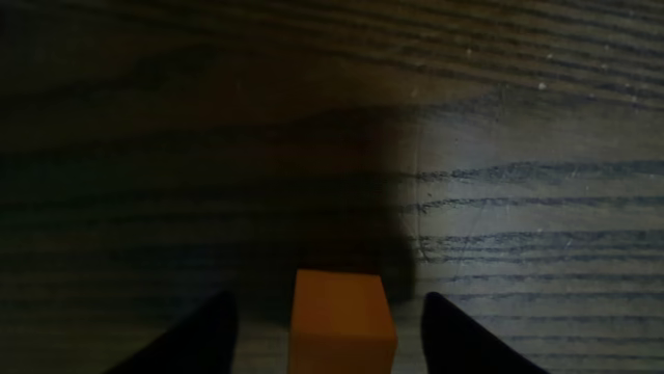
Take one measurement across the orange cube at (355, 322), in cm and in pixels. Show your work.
Real span ≈ 2.3 cm
Edge pixels: (292, 322), (392, 322)
Span in pixels = 392 - 292 = 100 px
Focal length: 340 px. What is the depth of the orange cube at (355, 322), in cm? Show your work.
Depth = focal length · real span / span in pixels = 340 · 2.3 / 100 = 7.8 cm
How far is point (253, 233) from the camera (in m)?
0.094
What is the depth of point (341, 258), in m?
0.096
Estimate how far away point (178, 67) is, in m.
0.081
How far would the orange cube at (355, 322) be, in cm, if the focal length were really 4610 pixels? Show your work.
Depth = focal length · real span / span in pixels = 4610 · 2.3 / 100 = 106.0 cm
